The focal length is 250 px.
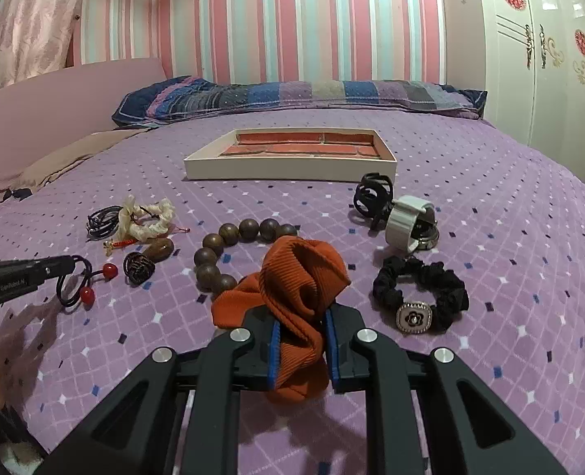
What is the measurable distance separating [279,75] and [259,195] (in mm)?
1702

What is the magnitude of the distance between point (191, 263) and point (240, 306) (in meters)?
0.109

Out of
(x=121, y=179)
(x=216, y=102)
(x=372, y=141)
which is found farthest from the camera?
(x=216, y=102)

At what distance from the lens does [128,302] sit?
172 millimetres

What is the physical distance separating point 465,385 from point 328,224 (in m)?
0.206

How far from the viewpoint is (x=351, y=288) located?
0.176 meters

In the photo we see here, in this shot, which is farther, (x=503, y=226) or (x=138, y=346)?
(x=503, y=226)

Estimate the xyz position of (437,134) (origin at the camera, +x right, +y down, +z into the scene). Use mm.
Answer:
(436, -307, 626)

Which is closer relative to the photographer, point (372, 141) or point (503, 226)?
point (503, 226)

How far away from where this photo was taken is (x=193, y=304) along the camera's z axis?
0.172 meters

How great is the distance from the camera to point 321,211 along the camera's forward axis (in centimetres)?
27.1

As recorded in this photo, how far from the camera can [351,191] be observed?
1.037ft

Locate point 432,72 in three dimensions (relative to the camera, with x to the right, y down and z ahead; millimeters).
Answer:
(1027, -1198, 1356)

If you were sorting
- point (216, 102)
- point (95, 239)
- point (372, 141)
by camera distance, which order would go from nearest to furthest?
point (95, 239) → point (372, 141) → point (216, 102)

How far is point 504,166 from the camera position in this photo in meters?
0.400

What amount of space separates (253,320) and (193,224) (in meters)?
0.200

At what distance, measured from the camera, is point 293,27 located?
4.436 ft

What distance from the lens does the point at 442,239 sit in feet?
0.706

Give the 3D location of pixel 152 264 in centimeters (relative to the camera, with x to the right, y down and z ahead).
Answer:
(-12.1, 2.5, 19.5)

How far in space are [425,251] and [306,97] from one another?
1.127m

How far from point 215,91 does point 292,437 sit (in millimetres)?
1542

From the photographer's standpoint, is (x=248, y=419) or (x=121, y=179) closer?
(x=248, y=419)

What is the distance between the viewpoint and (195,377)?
67 millimetres
